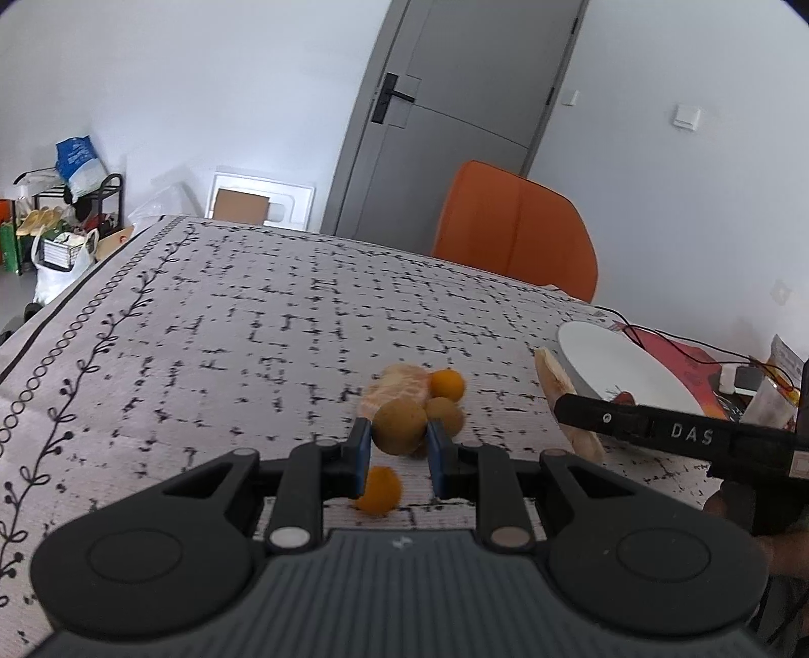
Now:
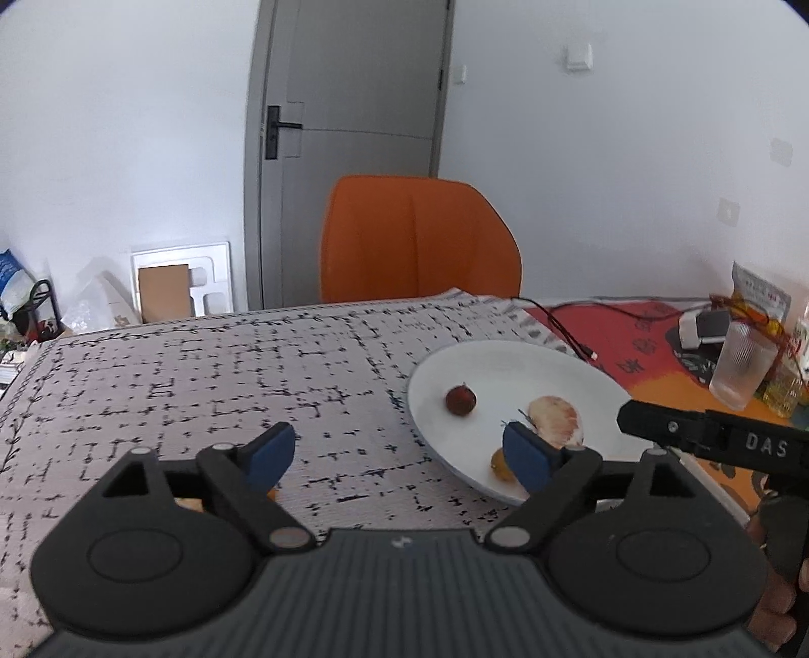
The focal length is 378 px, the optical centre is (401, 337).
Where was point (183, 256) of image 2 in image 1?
[266, 189]
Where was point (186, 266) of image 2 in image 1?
[267, 199]
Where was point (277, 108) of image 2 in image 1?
[395, 77]
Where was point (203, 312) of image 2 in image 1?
hidden
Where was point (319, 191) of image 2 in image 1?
[413, 166]
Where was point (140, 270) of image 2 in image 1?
[220, 190]
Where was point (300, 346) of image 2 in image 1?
[447, 288]
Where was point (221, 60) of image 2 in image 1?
[353, 17]
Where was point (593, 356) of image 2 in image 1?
hidden
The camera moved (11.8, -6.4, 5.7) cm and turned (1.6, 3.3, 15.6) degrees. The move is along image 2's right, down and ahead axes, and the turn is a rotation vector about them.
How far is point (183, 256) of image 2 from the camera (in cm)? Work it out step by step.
Same point in image 1: (266, 189)
Lens distortion: too large to triangulate
Estimated depth ≈ 138.9 cm
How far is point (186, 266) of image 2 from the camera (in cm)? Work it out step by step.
Same point in image 1: (267, 199)
Lens distortion: too large to triangulate
Estimated depth ≈ 139.1 cm
